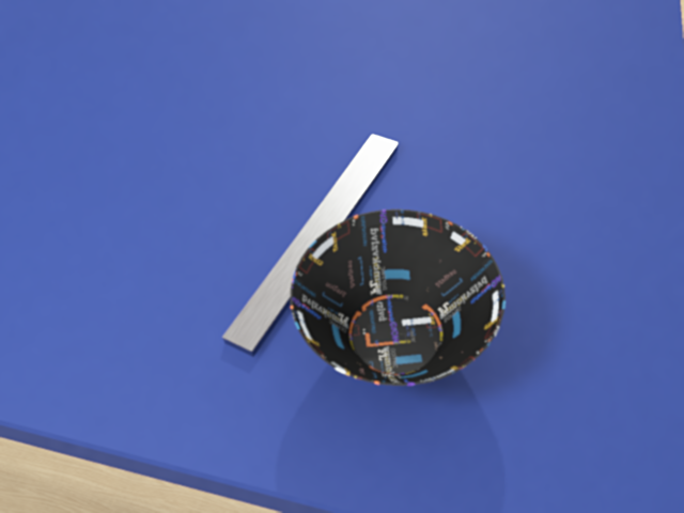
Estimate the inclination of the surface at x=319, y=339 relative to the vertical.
Approx. 32°
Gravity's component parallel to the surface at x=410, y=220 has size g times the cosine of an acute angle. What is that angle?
Approx. 28°
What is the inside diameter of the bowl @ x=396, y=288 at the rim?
Approx. 109 mm
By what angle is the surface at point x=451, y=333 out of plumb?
Approx. 34°
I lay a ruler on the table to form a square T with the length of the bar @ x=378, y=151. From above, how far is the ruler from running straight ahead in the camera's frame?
Approx. 61°
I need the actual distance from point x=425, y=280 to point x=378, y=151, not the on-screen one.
Approx. 124 mm
